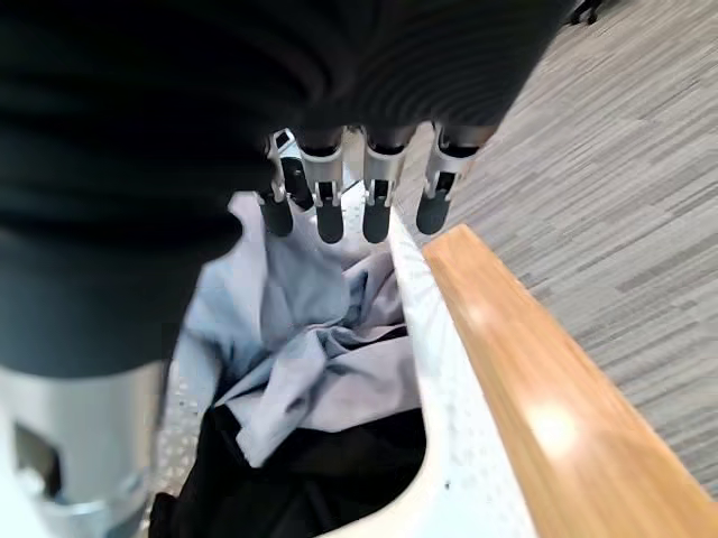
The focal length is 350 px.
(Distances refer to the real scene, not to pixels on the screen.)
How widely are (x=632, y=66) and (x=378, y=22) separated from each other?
6.401ft

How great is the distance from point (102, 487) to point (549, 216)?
4.354 ft

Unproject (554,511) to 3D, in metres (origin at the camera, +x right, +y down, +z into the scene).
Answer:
(0.126, 0.134, 0.210)

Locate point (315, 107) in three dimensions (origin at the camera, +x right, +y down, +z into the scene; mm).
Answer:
(-5, -37, 74)

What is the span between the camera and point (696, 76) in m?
1.116

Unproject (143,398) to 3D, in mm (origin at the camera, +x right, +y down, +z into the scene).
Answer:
(-36, 20, 64)

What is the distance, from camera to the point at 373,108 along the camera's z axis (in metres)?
0.077

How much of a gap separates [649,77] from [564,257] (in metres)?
0.878

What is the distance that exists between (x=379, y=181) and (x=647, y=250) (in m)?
1.012

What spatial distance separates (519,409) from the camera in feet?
0.870

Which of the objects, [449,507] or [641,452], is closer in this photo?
[449,507]

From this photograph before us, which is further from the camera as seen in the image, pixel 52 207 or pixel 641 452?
pixel 641 452

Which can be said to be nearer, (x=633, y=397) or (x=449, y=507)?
(x=449, y=507)

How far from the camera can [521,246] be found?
45.51 inches

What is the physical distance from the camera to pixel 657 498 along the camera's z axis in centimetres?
18.0

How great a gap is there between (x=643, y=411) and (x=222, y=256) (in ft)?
2.817

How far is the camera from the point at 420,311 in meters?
0.194

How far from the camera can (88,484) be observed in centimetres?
6.6

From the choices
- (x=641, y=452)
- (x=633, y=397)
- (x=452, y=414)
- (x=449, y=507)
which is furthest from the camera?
(x=633, y=397)

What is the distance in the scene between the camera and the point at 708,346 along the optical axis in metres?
0.649

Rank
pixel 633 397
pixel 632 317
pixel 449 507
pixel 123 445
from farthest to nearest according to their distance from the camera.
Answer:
pixel 632 317, pixel 633 397, pixel 449 507, pixel 123 445

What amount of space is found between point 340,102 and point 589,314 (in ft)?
3.228

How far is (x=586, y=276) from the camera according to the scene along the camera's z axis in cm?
92.3
